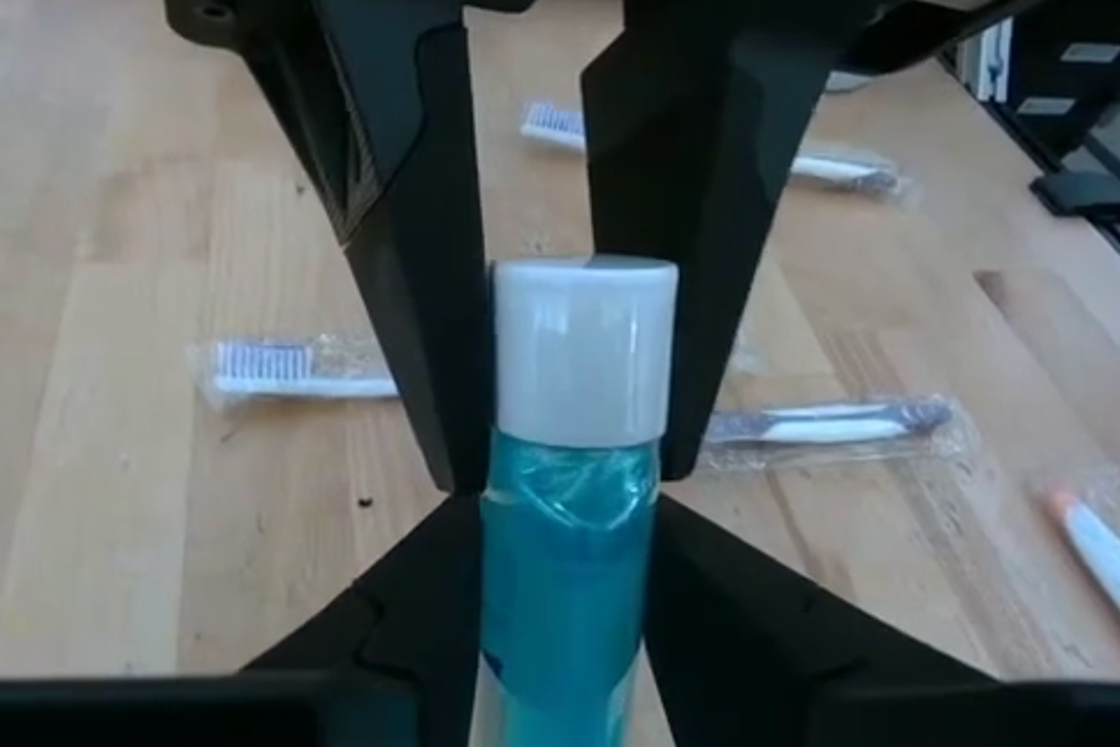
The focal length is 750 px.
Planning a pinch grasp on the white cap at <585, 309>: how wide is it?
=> I'd say 1.9 centimetres.
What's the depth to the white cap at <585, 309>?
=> Somewhere near 8.0 centimetres.
